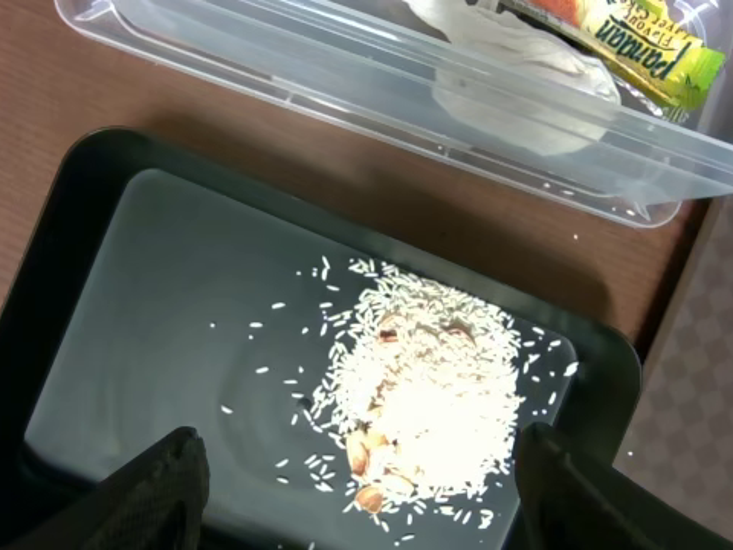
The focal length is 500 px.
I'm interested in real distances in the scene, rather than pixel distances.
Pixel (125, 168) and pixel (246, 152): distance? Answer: Estimated: 0.058 metres.
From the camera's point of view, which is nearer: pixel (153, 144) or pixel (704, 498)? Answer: Pixel (153, 144) is closer.
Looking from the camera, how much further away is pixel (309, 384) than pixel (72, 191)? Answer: The gap is 0.036 metres.
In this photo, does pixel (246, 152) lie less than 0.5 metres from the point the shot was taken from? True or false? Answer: True.
